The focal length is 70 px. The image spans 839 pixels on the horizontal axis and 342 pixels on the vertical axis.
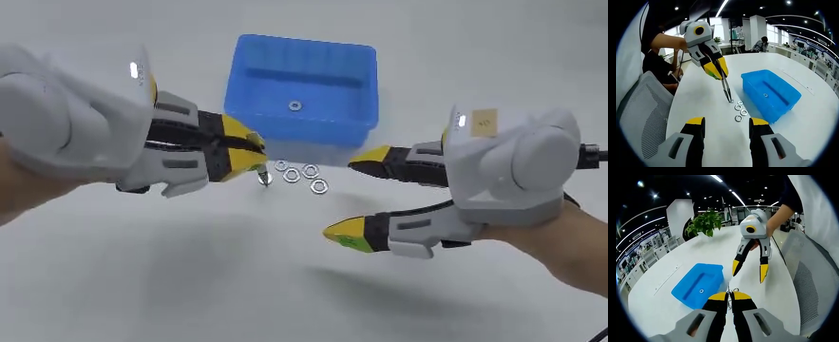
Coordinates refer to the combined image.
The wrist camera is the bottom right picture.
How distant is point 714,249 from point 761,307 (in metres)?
0.471

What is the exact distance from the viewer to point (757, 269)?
0.280 m

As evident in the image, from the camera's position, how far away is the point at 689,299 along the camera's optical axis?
0.627 ft

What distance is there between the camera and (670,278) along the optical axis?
0.296 meters

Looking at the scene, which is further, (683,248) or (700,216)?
(683,248)

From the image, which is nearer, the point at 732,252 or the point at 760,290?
the point at 760,290

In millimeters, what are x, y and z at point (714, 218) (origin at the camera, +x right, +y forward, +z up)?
(-139, 616, 386)

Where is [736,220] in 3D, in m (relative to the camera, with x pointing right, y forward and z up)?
(0.633, 5.227, 2.997)

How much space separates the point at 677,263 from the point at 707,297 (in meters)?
0.419

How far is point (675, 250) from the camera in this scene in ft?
2.468

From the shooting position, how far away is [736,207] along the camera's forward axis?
4.630 m

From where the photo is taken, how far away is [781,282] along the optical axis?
0.648 feet

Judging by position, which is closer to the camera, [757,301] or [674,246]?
[757,301]

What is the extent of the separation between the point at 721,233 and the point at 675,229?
9.275 feet

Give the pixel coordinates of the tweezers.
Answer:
[728,291]

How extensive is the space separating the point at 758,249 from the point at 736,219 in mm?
5639

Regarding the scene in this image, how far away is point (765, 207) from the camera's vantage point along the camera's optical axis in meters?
4.202

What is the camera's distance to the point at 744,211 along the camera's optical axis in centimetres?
473.2

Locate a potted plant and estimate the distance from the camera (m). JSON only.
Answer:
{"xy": [703, 223], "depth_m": 0.589}
